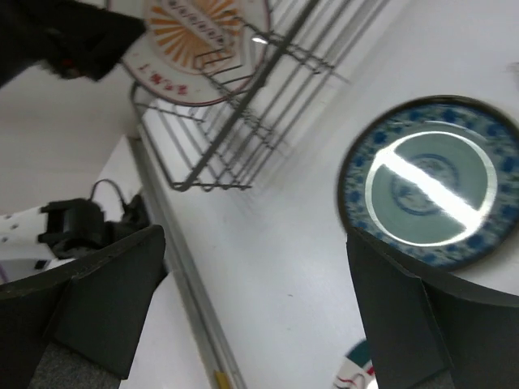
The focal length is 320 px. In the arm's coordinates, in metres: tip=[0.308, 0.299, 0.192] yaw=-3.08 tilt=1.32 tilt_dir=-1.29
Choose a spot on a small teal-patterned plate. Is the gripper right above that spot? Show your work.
Small teal-patterned plate: pixel (430, 176)
Where the gripper would land: (393, 269)
Error right in the image: about 0.043 m
Error up in the image: about 0.074 m
Image right, in the arm's axes = (cos(yaw), sin(yaw)) = (cos(-3.08), sin(-3.08)) = (-0.998, -0.062)
Image up, in the arm's axes = (-sin(yaw), cos(yaw)) = (0.062, -0.998)
Move = error right * image right + error up * image up = 0.043 * (-0.998, -0.062) + 0.074 * (0.062, -0.998) = (-0.038, -0.077) m
New position = tip + move = (0.308, 0.299) + (-0.038, -0.077) = (0.270, 0.222) m
Distance to move = sqrt((-0.038)^2 + (-0.077)^2) = 0.086 m
Lined up (within 0.02 m)? 0.086 >= 0.02, so no
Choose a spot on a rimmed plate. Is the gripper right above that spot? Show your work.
Rimmed plate: pixel (163, 61)
Where the gripper would land: (393, 269)
Error right in the image: about -0.214 m
Error up in the image: about 0.270 m
Image right, in the arm's axes = (cos(yaw), sin(yaw)) = (cos(-3.08), sin(-3.08)) = (-0.998, -0.062)
Image up, in the arm's axes = (-sin(yaw), cos(yaw)) = (0.062, -0.998)
Move = error right * image right + error up * image up = -0.214 * (-0.998, -0.062) + 0.270 * (0.062, -0.998) = (0.230, -0.256) m
New position = tip + move = (0.308, 0.299) + (0.230, -0.256) = (0.538, 0.043) m
Distance to move = sqrt(0.230^2 + (-0.256)^2) = 0.344 m
Lined up (within 0.02 m)? 0.344 >= 0.02, so no
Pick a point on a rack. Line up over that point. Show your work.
Rack: pixel (287, 80)
Where the gripper would land: (393, 269)
Error right in the image: about -0.098 m
Error up in the image: about 0.246 m
Image right, in the arm's axes = (cos(yaw), sin(yaw)) = (cos(-3.08), sin(-3.08)) = (-0.998, -0.062)
Image up, in the arm's axes = (-sin(yaw), cos(yaw)) = (0.062, -0.998)
Move = error right * image right + error up * image up = -0.098 * (-0.998, -0.062) + 0.246 * (0.062, -0.998) = (0.113, -0.239) m
New position = tip + move = (0.308, 0.299) + (0.113, -0.239) = (0.421, 0.060) m
Distance to move = sqrt(0.113^2 + (-0.239)^2) = 0.264 m
Already lined up (within 0.02 m)? 0.264 >= 0.02, so no
